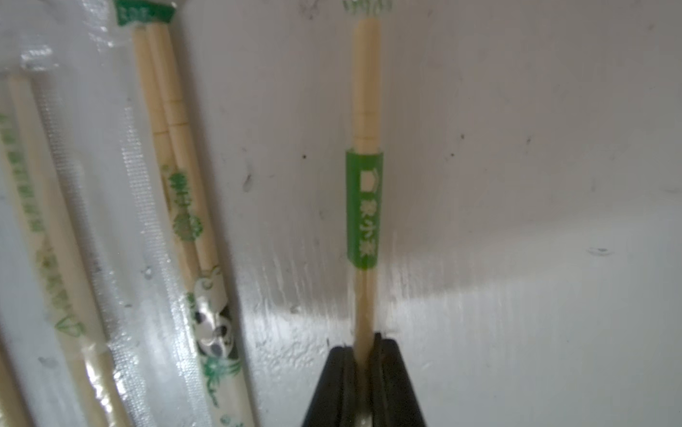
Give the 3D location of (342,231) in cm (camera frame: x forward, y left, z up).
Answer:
(10.5, -0.1, -0.5)

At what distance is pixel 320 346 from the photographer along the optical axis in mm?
116

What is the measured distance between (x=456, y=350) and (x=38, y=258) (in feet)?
0.44

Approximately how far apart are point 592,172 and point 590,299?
0.153 feet

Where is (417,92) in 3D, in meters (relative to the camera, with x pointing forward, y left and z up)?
(0.094, -0.023, 0.034)

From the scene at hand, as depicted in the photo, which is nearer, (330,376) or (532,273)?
(330,376)

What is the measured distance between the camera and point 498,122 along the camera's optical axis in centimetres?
9.9

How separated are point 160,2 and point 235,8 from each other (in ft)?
0.06

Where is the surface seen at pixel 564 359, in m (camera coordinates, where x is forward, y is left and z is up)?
(0.129, -0.088, -0.053)

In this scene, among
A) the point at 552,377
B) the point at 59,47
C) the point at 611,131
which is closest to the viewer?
the point at 59,47

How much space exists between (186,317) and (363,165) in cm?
7.1

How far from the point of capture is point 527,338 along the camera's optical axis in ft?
0.41

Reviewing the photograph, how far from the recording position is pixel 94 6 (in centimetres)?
7.9

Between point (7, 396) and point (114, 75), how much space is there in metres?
0.10

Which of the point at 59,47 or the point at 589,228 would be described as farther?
the point at 589,228

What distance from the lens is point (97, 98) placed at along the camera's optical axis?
8.5 cm

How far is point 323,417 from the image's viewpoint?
0.07 m

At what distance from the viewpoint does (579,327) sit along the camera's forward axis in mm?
126

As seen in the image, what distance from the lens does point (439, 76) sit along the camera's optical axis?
93mm

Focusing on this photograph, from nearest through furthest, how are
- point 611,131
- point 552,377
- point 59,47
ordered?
point 59,47
point 611,131
point 552,377

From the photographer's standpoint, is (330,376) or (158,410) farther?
(158,410)

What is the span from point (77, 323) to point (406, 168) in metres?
0.11

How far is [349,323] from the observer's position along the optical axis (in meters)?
0.11
